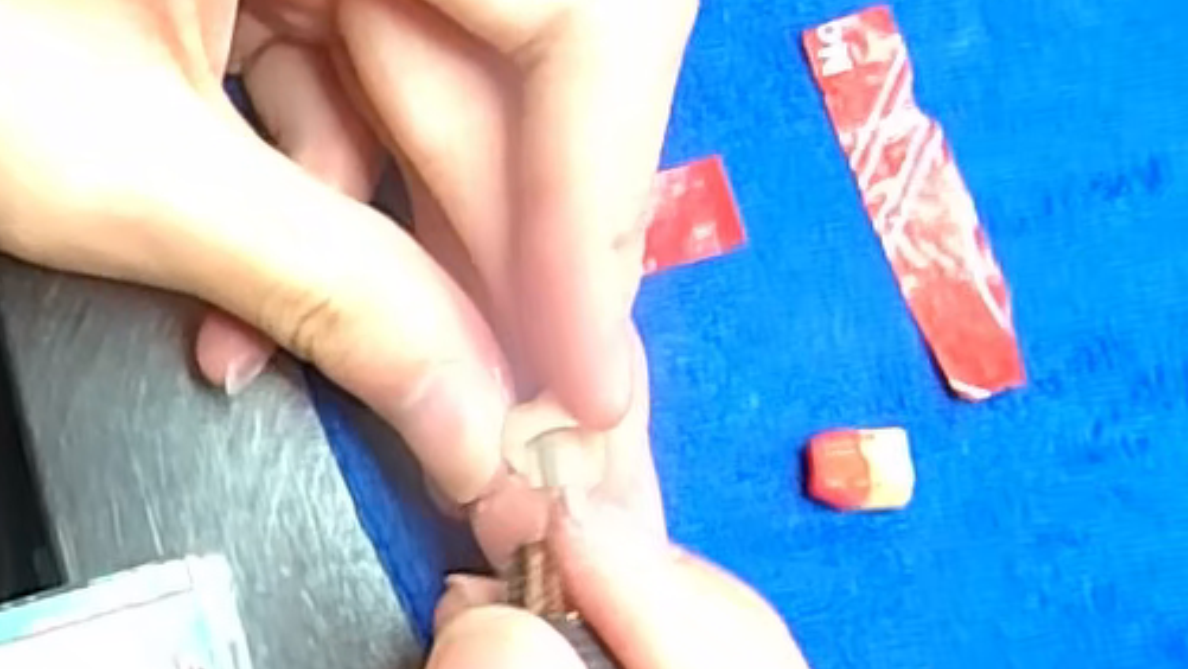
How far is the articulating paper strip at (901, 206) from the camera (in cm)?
20.1
